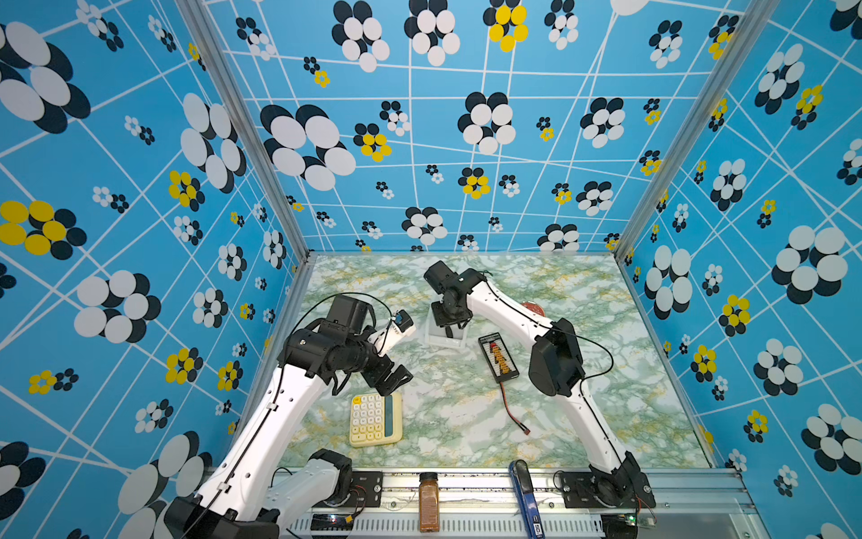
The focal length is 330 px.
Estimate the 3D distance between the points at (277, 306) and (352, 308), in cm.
67.7
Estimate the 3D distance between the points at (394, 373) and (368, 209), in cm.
66.6
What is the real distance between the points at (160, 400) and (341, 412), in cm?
38.1
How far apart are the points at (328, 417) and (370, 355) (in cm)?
36.4
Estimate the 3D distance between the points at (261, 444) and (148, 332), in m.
0.39
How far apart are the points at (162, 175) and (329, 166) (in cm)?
43.2
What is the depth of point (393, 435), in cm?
80.9
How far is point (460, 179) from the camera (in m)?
1.04
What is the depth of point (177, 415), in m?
0.69
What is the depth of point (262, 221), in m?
1.01
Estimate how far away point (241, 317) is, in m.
0.91
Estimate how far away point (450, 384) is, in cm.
91.4
